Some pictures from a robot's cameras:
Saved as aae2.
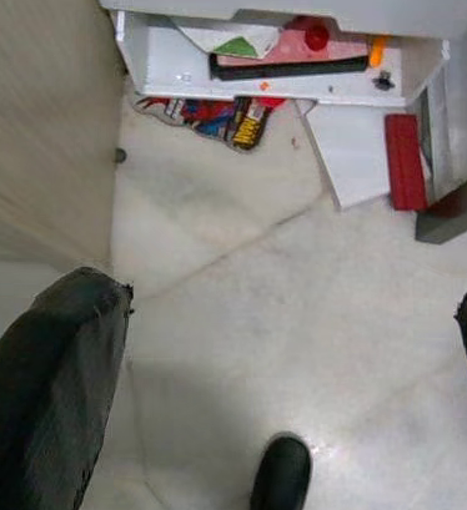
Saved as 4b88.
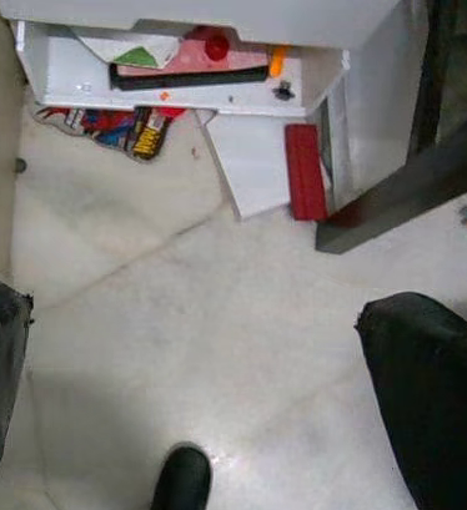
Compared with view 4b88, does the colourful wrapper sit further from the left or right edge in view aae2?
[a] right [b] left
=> [b] left
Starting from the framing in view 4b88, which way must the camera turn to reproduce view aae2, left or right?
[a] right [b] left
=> [b] left
